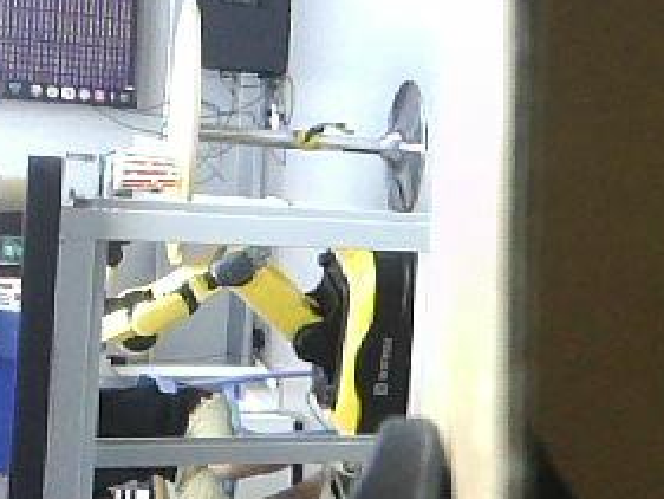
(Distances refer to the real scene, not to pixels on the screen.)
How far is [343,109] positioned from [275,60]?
1.130 m

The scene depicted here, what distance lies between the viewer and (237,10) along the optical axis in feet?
21.860

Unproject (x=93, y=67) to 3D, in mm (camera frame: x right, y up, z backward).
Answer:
(-1282, 991, -6465)

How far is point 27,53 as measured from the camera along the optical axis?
6.370 metres

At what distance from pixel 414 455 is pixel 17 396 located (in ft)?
6.003

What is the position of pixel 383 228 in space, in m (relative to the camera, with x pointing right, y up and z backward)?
(0.089, 0.036, -2.002)

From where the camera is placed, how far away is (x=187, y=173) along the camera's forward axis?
3.713 m

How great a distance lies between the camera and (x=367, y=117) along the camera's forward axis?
5373 mm

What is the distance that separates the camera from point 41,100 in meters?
6.417

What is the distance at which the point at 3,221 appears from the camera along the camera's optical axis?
3.381m

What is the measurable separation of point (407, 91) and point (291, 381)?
1388 millimetres

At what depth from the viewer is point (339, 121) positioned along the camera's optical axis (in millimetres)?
5742

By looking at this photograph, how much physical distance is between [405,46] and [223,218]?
3.253 meters

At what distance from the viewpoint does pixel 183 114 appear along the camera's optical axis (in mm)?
3807

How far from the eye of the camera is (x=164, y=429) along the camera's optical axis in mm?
4729

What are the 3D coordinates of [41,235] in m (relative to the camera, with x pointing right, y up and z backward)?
(-0.441, 0.023, -1.849)
